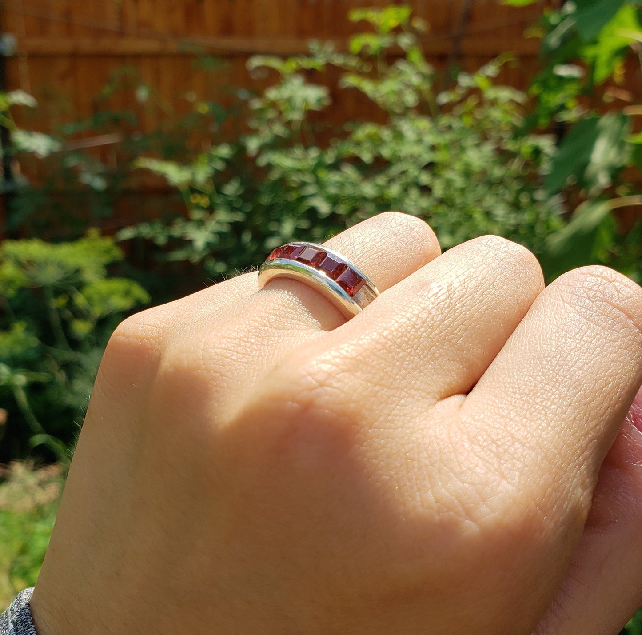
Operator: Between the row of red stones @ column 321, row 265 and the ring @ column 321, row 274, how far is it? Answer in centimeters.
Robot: approximately 0.2 cm
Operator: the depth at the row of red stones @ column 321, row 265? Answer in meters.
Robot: approximately 0.158 m
